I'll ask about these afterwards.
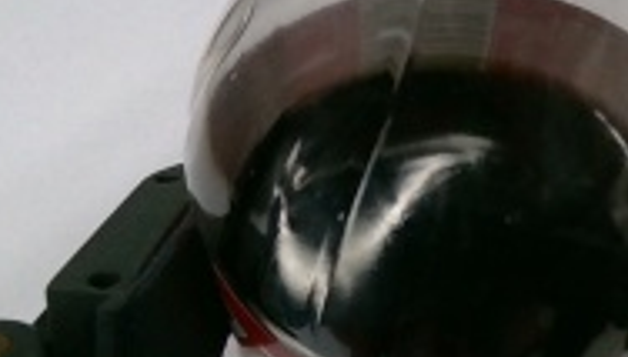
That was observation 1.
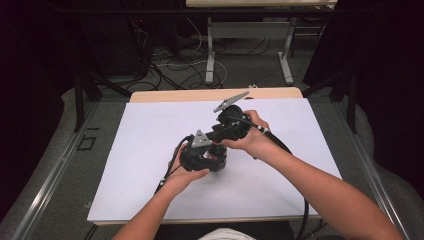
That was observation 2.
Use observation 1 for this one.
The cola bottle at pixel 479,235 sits 3 inches from the camera.
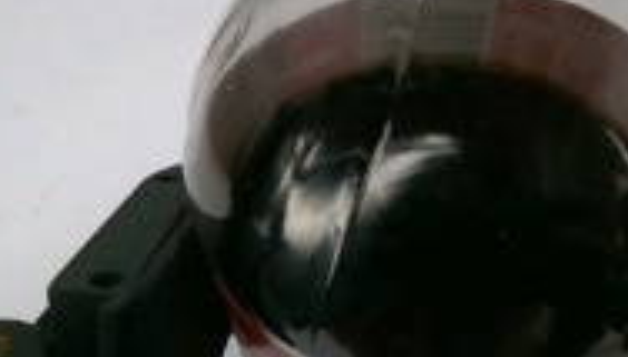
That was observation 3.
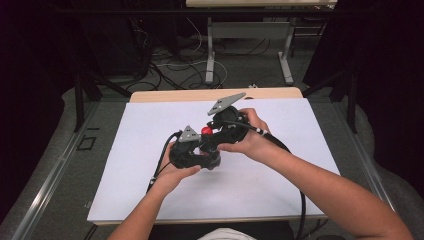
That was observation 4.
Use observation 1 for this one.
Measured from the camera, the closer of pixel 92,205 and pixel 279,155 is pixel 279,155.
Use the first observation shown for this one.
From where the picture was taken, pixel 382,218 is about 3 inches away.
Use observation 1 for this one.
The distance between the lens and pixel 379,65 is 3 inches.
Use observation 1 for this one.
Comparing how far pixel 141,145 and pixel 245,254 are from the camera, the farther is pixel 141,145.
